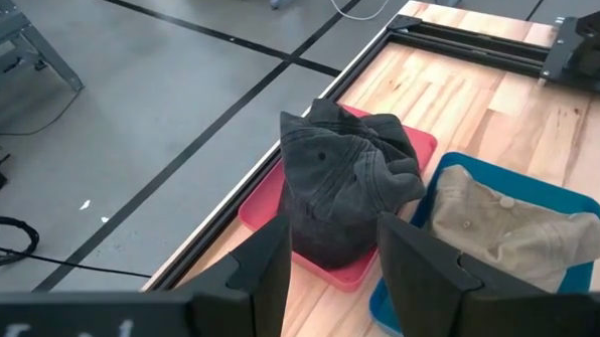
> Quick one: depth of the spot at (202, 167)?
approx. 5.9 feet
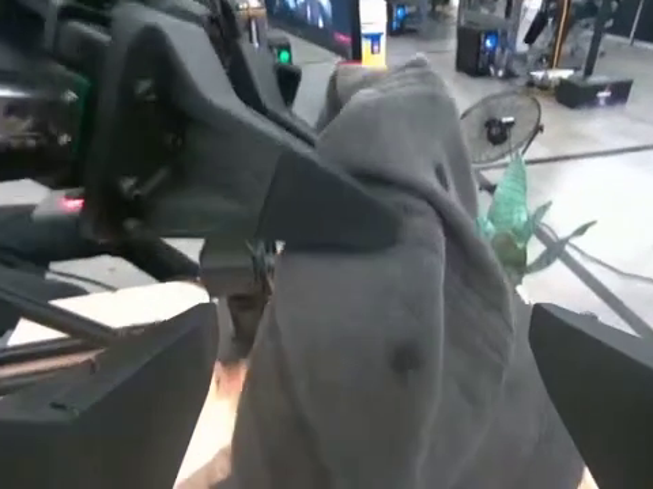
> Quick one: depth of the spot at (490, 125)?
approx. 8.7 feet
